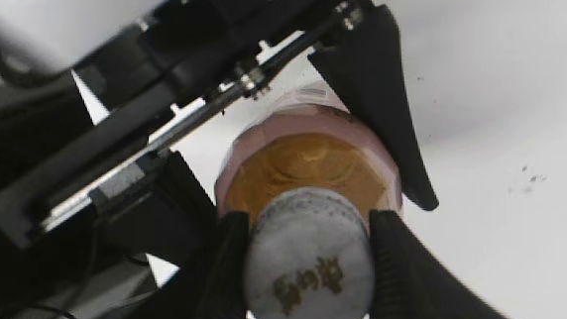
from the fingertips, is the white cap at [308, 265] under 1 cm away
No
